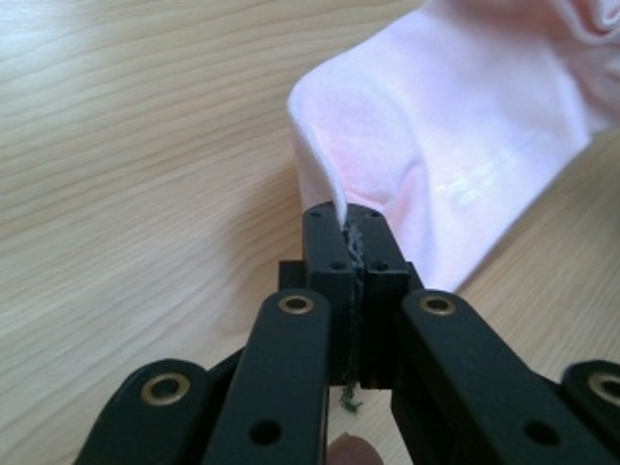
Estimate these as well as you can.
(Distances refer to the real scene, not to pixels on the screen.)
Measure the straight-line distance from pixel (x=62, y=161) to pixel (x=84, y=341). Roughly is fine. 6 cm or so.
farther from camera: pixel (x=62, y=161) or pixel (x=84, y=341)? pixel (x=62, y=161)
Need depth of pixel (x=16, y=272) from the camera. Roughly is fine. Approximately 11 cm.
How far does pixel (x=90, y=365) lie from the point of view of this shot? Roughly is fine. Looks like 10 cm.
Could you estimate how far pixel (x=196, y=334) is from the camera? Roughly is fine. Approximately 11 cm.
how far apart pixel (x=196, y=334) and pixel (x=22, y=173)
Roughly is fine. The distance is about 7 cm.
